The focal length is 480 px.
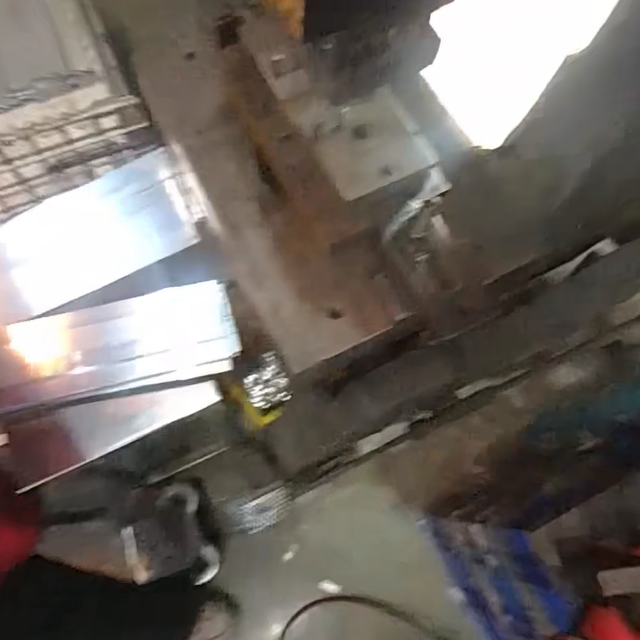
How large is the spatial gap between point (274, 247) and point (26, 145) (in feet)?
1.791

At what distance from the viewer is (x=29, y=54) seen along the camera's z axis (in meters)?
1.213

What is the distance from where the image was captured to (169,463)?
85.9 cm

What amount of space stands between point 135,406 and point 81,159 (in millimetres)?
479

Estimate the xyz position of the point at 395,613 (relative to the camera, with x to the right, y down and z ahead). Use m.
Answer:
(0.148, 0.582, 0.929)

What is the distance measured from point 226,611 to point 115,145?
858mm

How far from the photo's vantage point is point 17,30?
117.5cm

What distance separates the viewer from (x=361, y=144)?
376 millimetres

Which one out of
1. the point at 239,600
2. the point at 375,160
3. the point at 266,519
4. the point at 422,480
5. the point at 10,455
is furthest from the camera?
the point at 422,480

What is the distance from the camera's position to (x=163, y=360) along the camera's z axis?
48.4 cm

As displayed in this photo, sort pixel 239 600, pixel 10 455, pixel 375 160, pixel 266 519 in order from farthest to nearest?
pixel 239 600, pixel 266 519, pixel 10 455, pixel 375 160

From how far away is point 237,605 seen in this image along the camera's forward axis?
0.878 metres

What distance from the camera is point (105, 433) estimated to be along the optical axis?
483 millimetres

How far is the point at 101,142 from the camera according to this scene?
75.4 cm

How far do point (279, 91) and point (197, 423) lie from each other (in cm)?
65.6

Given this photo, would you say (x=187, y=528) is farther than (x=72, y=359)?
Yes

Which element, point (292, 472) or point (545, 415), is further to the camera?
point (545, 415)

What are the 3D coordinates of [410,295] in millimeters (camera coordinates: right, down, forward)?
(66, -17, 364)

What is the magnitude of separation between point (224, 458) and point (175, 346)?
1.855 ft

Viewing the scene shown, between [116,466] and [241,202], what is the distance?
2.071ft

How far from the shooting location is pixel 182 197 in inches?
23.47

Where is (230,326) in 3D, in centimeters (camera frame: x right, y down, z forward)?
(-9.7, 0.8, 50.8)

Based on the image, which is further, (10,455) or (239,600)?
(239,600)
